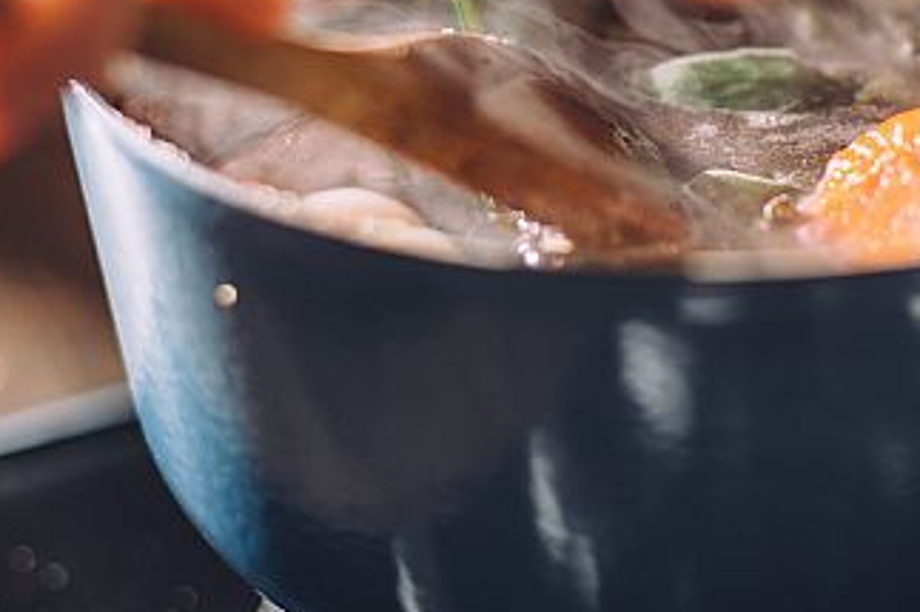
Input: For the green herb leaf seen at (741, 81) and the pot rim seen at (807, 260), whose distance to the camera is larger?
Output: The green herb leaf.
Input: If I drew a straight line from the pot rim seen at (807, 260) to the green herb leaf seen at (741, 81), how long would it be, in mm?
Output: 160 millimeters.
